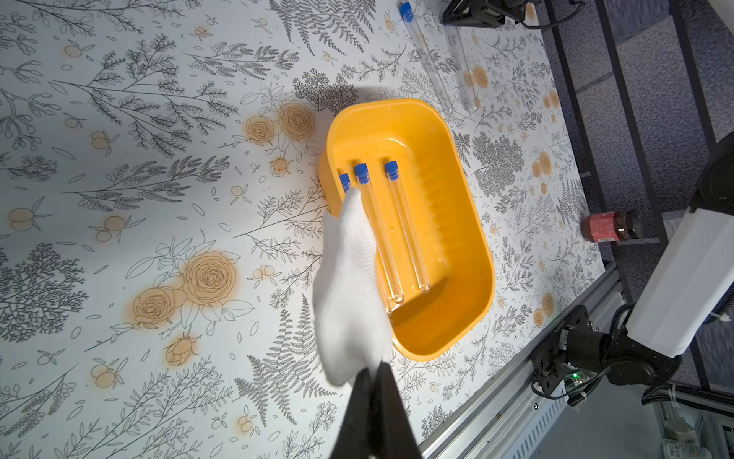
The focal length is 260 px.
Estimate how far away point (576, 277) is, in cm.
53.3
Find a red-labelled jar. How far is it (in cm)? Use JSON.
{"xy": [608, 227], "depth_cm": 52.5}
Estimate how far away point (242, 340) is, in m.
0.23
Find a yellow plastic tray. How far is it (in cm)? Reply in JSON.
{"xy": [378, 132], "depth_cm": 31.7}
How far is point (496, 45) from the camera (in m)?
0.50
